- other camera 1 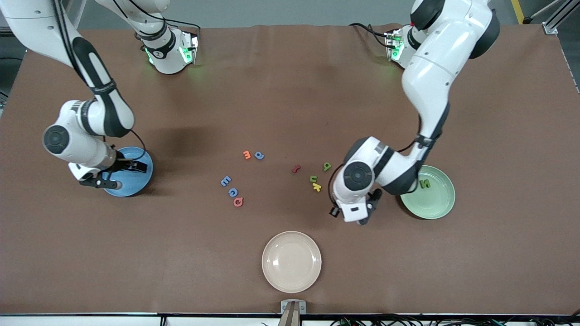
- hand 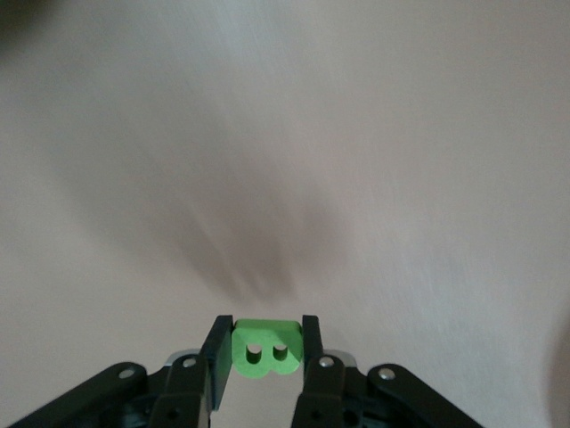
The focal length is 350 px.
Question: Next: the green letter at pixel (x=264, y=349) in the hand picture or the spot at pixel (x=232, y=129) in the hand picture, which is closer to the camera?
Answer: the green letter at pixel (x=264, y=349) in the hand picture

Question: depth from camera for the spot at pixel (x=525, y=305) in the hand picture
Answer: around 18.6 centimetres

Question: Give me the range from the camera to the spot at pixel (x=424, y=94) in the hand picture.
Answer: around 17.3 centimetres

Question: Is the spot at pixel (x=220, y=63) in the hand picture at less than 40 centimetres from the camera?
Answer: yes

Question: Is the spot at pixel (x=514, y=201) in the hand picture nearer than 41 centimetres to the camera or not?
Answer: yes

